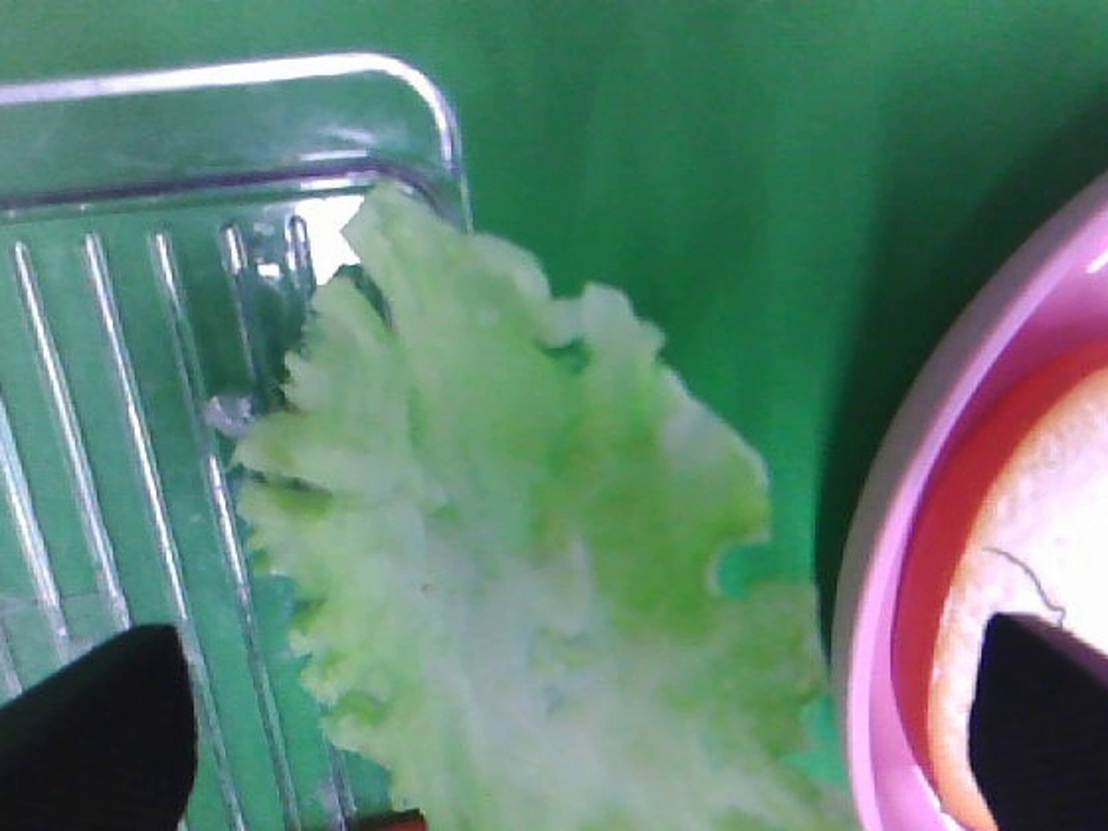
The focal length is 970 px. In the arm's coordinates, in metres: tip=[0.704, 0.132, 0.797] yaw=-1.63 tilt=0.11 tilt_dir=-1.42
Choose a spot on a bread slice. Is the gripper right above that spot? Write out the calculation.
Bread slice: at (1093, 539)
Going straight down, the gripper lands at: (581, 687)
Gap right in the image ≈ 0.093 m
Gap up in the image ≈ -0.001 m
Image right, in the arm's axes = (cos(yaw), sin(yaw)) = (cos(-1.63), sin(-1.63)) = (-0.059, -0.998)
Image up, in the arm's axes = (-sin(yaw), cos(yaw)) = (0.998, -0.059)
Move = gap right · image right + gap up · image up = 0.093 · (-0.059, -0.998) + (-0.001) · (0.998, -0.059) = (-0.006, -0.093) m
Target = tip + move = (0.704, 0.132) + (-0.006, -0.093) = (0.698, 0.039) m
Length of the move = √((-0.006)² + (-0.093)²) = 0.093 m
Lined up (within 0.02 m)? 0.093 ≥ 0.02, so no
